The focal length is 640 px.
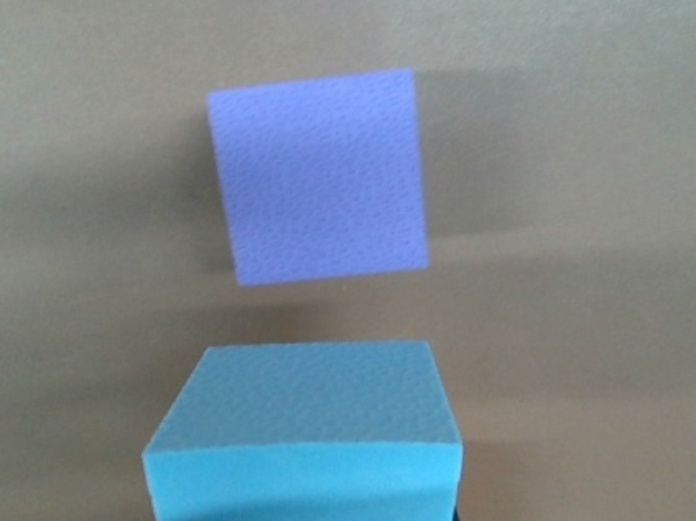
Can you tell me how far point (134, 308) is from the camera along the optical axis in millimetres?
270

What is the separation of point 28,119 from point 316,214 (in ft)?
0.444

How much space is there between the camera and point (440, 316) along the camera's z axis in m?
0.265

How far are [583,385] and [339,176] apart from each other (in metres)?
0.154

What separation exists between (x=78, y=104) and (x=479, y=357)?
19.0 cm

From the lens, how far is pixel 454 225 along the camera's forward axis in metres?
0.254

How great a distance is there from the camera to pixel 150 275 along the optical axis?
0.266 metres

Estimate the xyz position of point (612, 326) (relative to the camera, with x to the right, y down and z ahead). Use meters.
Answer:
(0.111, 0.028, 0.262)

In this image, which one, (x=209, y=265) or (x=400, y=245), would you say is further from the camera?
(x=209, y=265)

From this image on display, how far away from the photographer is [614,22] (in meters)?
0.231

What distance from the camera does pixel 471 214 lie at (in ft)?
0.829

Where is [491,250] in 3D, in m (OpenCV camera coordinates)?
(0.058, -0.004, 0.256)

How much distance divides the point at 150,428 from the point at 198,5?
179 mm

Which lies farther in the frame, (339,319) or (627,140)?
(339,319)

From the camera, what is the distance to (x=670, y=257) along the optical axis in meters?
0.253

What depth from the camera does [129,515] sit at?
300 millimetres

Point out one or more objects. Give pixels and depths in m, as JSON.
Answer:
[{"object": "blue block", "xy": [306, 479], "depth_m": 0.119}, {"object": "purple block", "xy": [318, 175], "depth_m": 0.188}]

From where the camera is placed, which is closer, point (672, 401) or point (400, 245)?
point (400, 245)
